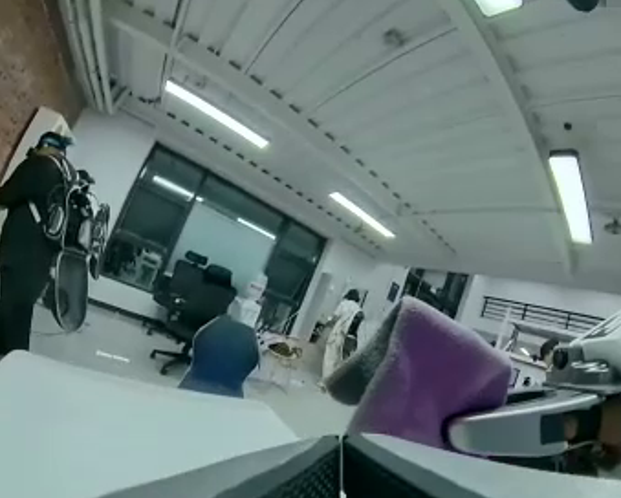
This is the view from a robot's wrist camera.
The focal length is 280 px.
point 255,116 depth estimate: 332.8 centimetres
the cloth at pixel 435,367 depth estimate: 15.1 centimetres
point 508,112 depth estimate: 153.4 centimetres
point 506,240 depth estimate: 334.0 centimetres
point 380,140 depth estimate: 284.2 centimetres
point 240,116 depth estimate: 343.7 centimetres
